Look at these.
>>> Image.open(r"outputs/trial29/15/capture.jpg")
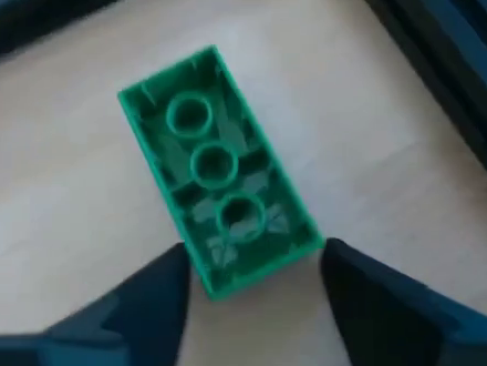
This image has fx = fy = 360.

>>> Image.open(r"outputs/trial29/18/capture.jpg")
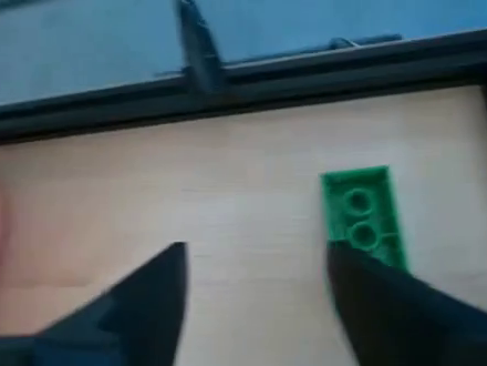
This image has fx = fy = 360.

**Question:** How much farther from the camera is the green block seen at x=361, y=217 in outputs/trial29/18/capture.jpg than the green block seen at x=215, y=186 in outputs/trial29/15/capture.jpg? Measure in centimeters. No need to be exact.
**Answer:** 7 cm

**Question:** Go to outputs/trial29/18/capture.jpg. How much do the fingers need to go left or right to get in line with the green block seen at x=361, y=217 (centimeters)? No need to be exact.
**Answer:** Right by 5 cm

